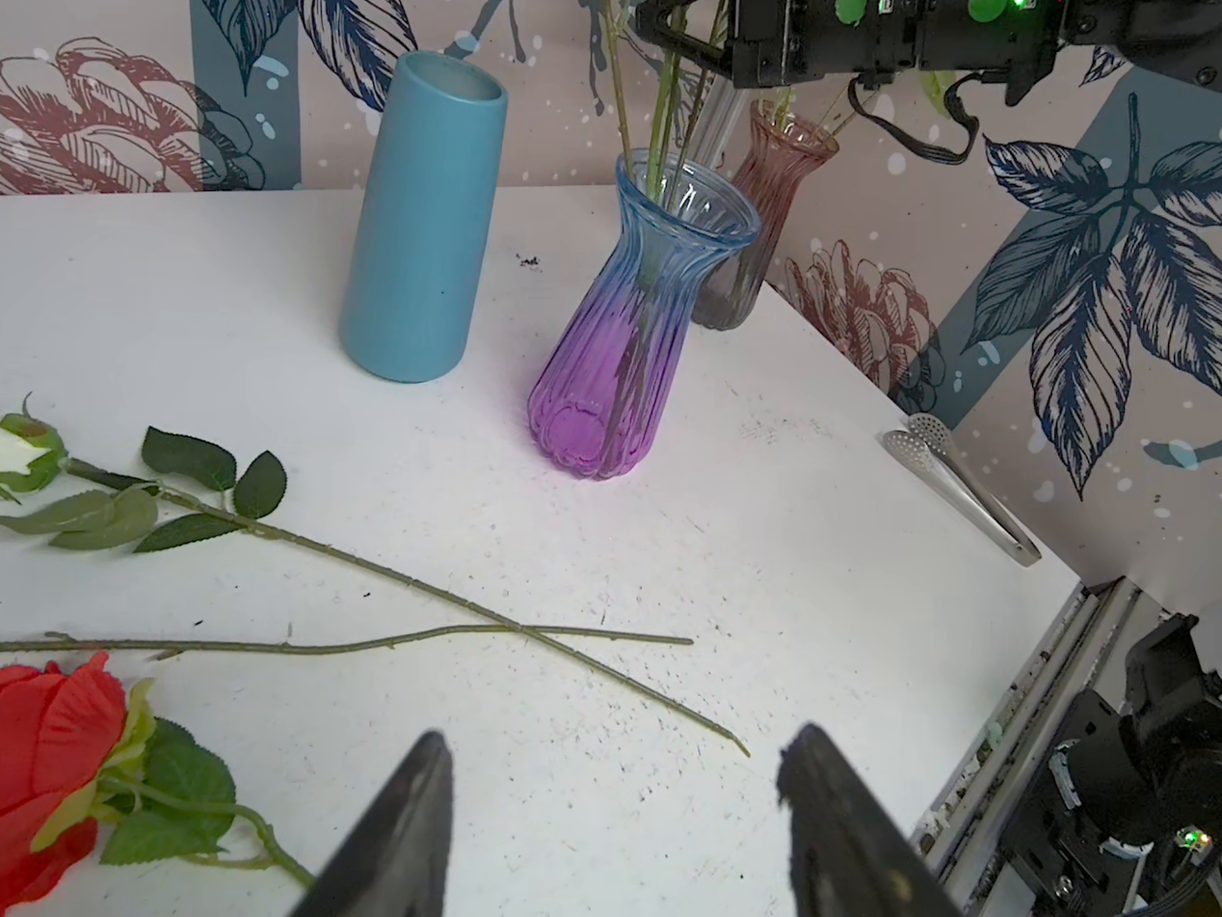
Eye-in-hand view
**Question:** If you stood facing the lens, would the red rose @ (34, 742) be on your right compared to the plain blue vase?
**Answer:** yes

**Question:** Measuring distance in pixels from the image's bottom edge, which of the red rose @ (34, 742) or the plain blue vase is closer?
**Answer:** the red rose

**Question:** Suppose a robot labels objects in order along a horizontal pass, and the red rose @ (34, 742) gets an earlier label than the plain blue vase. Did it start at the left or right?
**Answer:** left

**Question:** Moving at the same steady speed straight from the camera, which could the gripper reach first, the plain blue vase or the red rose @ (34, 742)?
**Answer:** the red rose

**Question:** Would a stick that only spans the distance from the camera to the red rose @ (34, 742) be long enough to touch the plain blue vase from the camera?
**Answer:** no

